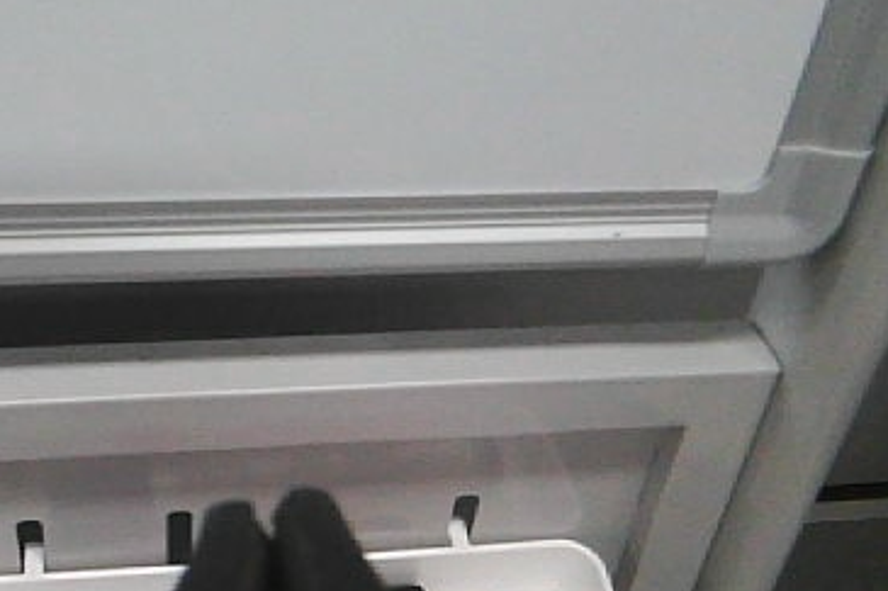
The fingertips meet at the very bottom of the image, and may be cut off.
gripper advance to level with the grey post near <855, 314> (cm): 18.8
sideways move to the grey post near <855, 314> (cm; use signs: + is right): 15.3
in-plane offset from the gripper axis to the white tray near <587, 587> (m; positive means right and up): [0.101, -0.160]
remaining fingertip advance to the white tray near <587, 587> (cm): 22.0
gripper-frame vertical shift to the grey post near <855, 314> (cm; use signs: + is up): -5.2
